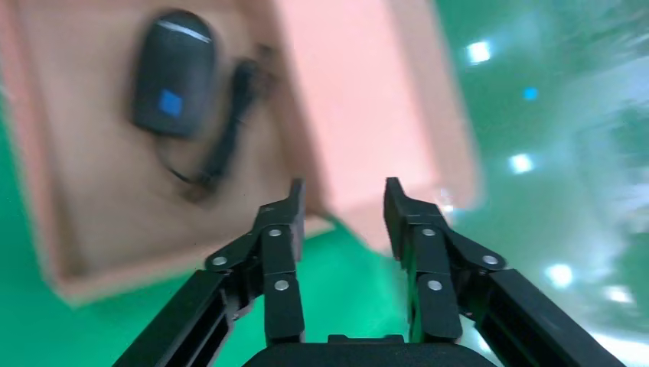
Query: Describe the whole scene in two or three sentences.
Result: A black wired computer mouse with its cable bundled up lies in an open cardboard box on a shiny green surface. The two black jaws of a gripper reach in from the bottom of the view. Bright reflections of lights show on the green surface at the right.
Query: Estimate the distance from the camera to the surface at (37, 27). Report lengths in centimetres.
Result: I'd estimate 23.6 centimeters.
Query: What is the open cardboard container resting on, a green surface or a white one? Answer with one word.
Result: Green
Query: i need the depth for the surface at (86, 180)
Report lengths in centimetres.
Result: Roughly 23.6 centimeters from the viewpoint.
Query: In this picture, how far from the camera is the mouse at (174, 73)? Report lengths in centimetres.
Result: Maybe 24.1 centimeters.
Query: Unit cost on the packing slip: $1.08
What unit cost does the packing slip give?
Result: $1.08
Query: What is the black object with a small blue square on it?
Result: A computer mouse
